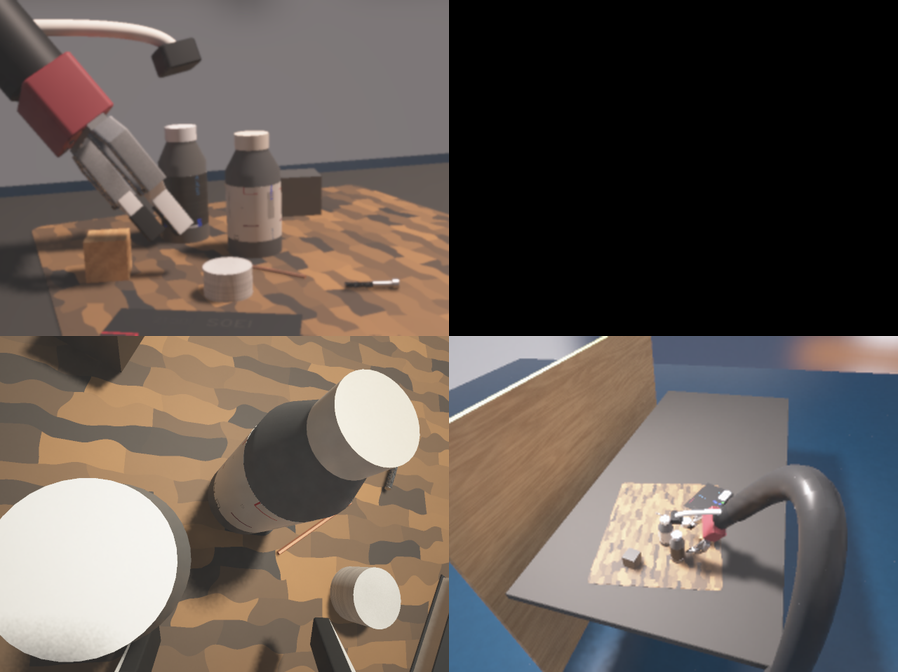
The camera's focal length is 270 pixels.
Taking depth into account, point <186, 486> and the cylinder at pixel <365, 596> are 12.9 cm apart.
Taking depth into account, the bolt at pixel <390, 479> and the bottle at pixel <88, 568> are 22.6 cm apart.
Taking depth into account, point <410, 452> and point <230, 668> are 14.2 cm apart.
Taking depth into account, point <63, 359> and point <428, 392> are 30.1 cm apart.
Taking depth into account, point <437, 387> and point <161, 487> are 28.0 cm apart.
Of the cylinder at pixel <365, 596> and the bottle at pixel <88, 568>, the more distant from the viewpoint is the cylinder.
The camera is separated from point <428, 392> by 25.1 cm.
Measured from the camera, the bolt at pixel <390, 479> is 20.9 cm away.
